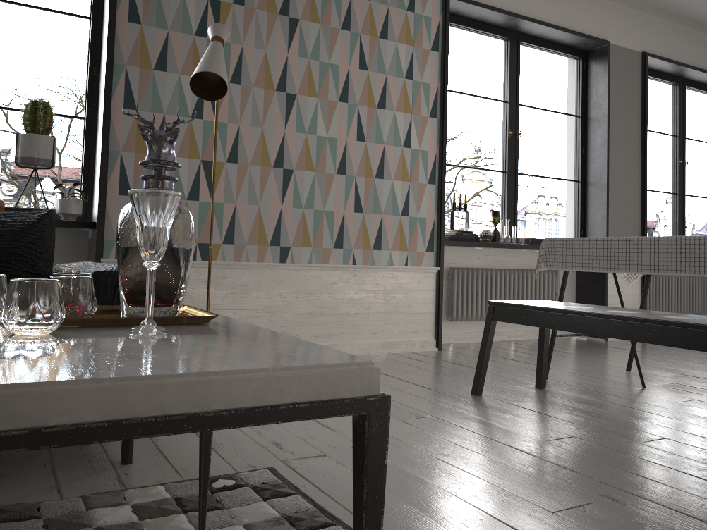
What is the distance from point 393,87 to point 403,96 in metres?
0.11

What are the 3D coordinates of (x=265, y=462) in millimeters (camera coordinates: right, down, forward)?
(-271, 609, 1972)

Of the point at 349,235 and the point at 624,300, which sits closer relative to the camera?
the point at 349,235

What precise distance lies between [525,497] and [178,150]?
2693 millimetres

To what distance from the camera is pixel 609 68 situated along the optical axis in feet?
17.7

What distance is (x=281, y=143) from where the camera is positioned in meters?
3.90

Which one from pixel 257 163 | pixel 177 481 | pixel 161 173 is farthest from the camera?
pixel 257 163

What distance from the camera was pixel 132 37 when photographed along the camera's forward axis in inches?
135

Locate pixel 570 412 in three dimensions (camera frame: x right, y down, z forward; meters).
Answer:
(0.94, 0.64, 2.76)

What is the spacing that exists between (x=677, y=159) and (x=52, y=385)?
6.78m

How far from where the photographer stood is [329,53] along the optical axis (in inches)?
160

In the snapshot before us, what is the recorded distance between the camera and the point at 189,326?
112cm

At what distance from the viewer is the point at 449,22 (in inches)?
188

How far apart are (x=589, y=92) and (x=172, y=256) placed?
524 centimetres

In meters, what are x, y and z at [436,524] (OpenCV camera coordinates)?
(0.20, 0.63, 1.55)

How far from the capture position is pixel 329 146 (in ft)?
13.4

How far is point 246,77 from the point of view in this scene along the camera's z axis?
378 centimetres

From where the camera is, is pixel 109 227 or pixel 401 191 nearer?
pixel 109 227

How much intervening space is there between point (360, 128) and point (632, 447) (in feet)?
8.71

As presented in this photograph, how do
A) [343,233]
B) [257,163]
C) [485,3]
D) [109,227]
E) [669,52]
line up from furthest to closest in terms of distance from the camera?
[669,52] → [485,3] → [343,233] → [257,163] → [109,227]

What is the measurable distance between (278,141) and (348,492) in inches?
102

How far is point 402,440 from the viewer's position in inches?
88.8

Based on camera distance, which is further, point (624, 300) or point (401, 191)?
point (624, 300)
